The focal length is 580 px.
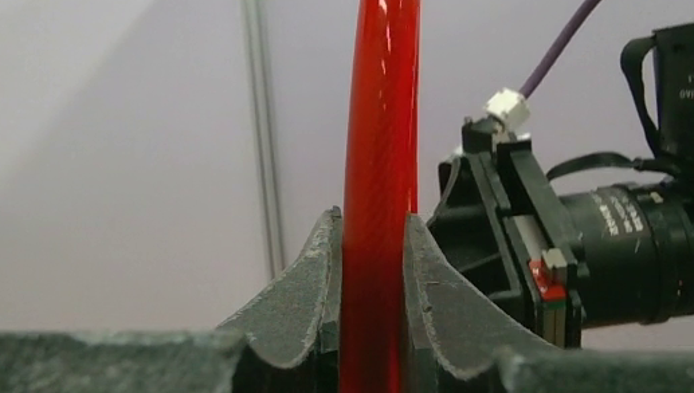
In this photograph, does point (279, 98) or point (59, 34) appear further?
point (279, 98)

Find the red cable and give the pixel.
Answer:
(384, 98)

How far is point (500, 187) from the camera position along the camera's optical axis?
0.238m

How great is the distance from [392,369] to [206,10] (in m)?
0.971

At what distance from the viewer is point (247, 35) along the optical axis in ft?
3.447

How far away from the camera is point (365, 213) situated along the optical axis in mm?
101

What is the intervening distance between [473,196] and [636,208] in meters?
0.065

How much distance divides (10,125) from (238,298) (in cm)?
46.9

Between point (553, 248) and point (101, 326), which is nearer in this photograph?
point (553, 248)

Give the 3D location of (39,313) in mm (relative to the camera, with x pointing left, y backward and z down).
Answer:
(383, -757, 145)

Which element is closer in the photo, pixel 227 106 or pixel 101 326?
pixel 101 326

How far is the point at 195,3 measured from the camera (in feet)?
3.141

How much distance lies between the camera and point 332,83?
39.08 inches

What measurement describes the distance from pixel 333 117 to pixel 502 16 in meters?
0.337

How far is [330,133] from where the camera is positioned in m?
1.011

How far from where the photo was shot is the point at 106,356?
3.6 centimetres

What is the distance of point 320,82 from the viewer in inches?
39.65

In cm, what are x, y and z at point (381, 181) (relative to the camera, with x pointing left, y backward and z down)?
(-0.6, -9.9, -0.3)
